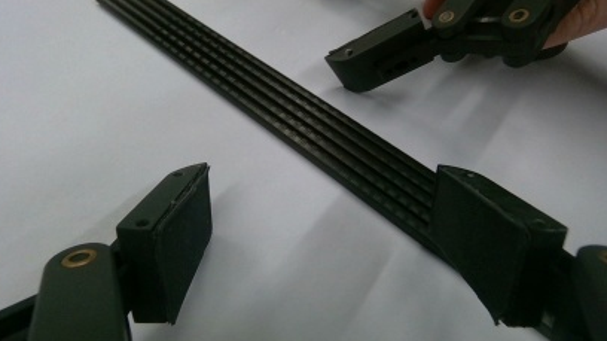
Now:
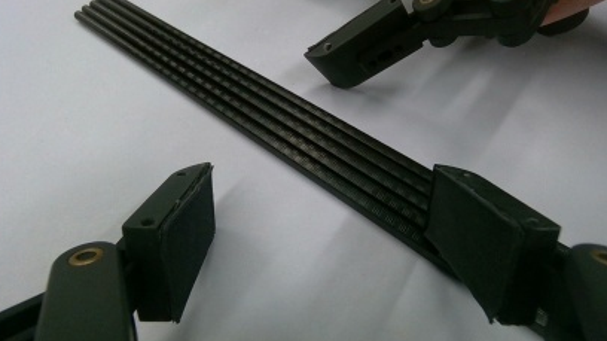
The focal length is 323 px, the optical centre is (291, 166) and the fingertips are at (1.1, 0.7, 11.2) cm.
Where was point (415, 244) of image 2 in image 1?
[421, 238]
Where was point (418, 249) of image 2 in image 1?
[423, 242]
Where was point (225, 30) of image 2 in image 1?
[245, 26]
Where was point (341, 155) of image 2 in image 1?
[354, 152]
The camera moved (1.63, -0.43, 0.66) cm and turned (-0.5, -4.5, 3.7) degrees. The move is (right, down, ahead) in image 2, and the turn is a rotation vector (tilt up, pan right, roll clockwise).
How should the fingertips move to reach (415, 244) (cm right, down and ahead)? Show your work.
Match in image 1: (421, 238)
Lens distortion: small
With the camera's turn undone = (421, 238) rotated by (0.5, 4.5, -3.7) degrees = (456, 228)
Shift in x = 456 - 415 = 41 px
Pixels from centre = 456 - 291 = 165 px
Depth = (focal length * move right - pixels from centre * move ahead) / shift = (323 * 1.63 - 165 * 0.66) / 41 = (526.49 - 108.9) / 41 = 417.59 / 41 = 10.2 cm
Right of the camera = (x - centre x) * depth / focal length = (415 - 291) * 10.2 / 323 = 3.9 cm
Down from the camera = (y - centre y) * depth / focal length = (244 - 166) * 10.2 / 323 = 2.5 cm
Offset = (right, down, depth) - fingertips = (3.9, 2.5, 10.2) - (1.1, 0.7, 11.2) = (2.8, 1.8, -1.0) cm
Between the fingers? maybe
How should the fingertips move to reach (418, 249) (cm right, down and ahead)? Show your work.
Match in image 1: (423, 242)
Lens distortion: small
With the camera's turn undone = (423, 242) rotated by (0.5, 4.5, -3.7) degrees = (458, 232)
Shift in x = 458 - 418 = 40 px
Pixels from centre = 458 - 291 = 167 px
Depth = (focal length * move right - pixels from centre * move ahead) / shift = (323 * 1.63 - 167 * 0.66) / 40 = (526.49 - 110.22) / 40 = 416.27 / 40 = 10.4 cm
Right of the camera = (x - centre x) * depth / focal length = (418 - 291) * 10.4 / 323 = 4.1 cm
Down from the camera = (y - centre y) * depth / focal length = (249 - 166) * 10.4 / 323 = 2.7 cm
Offset = (right, down, depth) - fingertips = (4.1, 2.7, 10.4) - (1.1, 0.7, 11.2) = (3.0, 2.0, -0.8) cm
Between the fingers? maybe
